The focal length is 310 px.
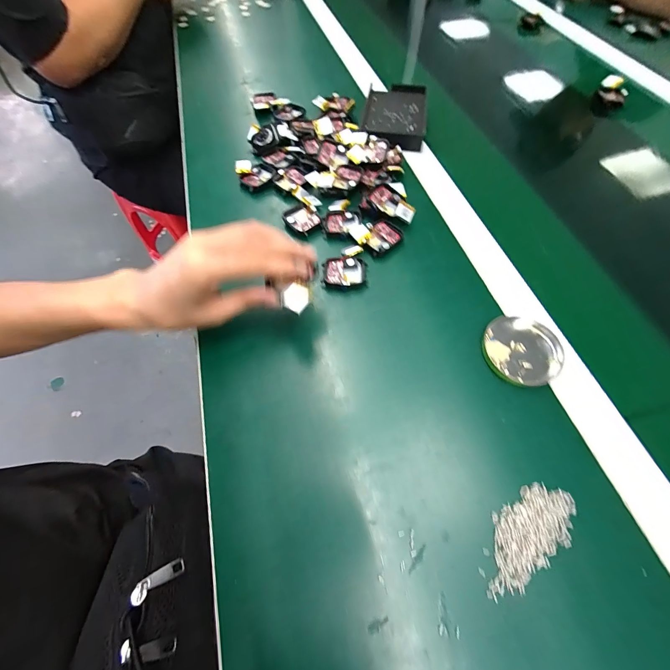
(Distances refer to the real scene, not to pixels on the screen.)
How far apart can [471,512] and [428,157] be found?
427mm

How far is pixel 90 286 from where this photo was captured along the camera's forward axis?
0.26 metres

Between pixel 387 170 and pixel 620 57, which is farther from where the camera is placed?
pixel 620 57

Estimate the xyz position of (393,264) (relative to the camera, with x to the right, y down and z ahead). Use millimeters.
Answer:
(65, -79, 343)

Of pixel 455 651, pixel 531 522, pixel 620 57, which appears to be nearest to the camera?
pixel 455 651

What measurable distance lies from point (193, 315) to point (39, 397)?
1.23 m

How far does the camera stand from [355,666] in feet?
0.63

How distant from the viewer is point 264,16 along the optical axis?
27.79 inches

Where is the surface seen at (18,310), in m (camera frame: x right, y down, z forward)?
(-0.257, -0.020, 0.250)

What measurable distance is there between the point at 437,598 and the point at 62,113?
950 mm

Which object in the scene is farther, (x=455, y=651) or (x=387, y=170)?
(x=387, y=170)

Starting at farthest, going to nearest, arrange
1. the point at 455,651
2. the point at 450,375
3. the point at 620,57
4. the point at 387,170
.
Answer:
1. the point at 620,57
2. the point at 387,170
3. the point at 450,375
4. the point at 455,651

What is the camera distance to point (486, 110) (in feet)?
3.35

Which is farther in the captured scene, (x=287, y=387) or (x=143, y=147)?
(x=143, y=147)

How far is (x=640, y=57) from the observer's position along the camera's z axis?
2.065 ft

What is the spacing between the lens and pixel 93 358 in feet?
3.58

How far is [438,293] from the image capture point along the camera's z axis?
326 mm

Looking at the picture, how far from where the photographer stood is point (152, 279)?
0.25m

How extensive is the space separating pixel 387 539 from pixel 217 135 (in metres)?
0.56

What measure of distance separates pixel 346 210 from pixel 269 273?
0.17 meters

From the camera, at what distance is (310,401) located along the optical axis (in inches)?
10.68

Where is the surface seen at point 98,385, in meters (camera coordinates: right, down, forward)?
(-0.807, 0.172, 1.054)

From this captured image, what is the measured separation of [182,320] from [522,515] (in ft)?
0.98
